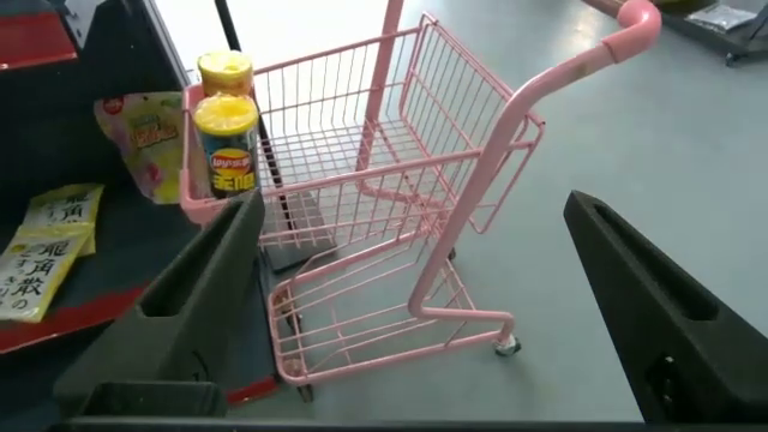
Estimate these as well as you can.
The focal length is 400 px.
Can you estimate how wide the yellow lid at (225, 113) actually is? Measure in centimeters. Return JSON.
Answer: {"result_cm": 6.5}
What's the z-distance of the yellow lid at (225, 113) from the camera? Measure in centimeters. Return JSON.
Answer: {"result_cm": 42.8}
